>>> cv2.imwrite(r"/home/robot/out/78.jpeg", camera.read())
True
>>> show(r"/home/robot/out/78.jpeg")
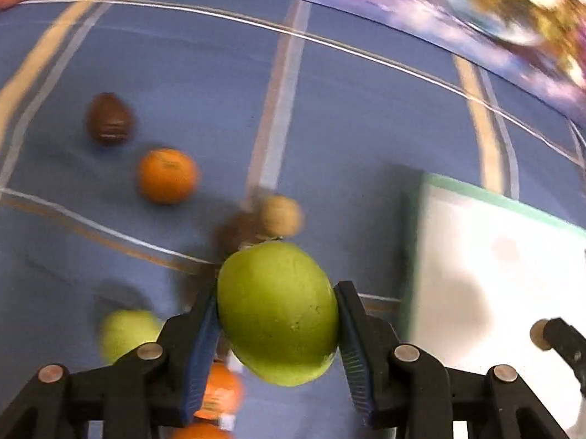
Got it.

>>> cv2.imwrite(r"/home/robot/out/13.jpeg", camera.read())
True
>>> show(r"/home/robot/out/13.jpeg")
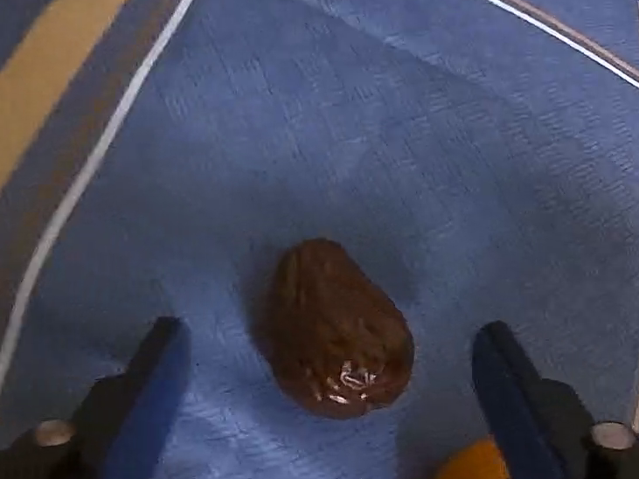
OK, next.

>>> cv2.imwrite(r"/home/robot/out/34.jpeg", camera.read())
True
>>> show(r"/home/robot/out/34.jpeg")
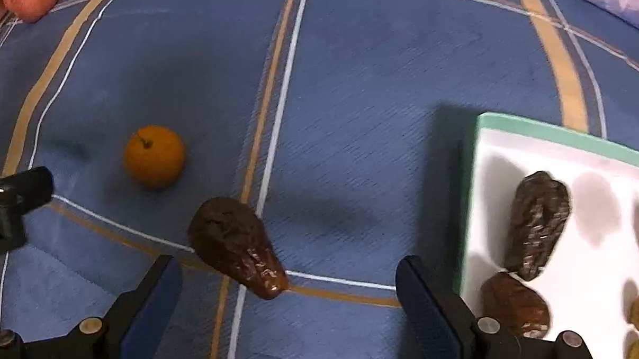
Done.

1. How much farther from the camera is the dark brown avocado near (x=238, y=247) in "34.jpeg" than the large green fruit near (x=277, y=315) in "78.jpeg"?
52 mm
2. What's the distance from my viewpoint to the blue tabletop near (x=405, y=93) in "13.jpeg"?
176 mm
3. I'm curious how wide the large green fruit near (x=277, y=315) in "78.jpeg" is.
36 mm
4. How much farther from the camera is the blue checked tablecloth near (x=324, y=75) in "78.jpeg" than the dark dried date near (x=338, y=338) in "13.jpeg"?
163 mm
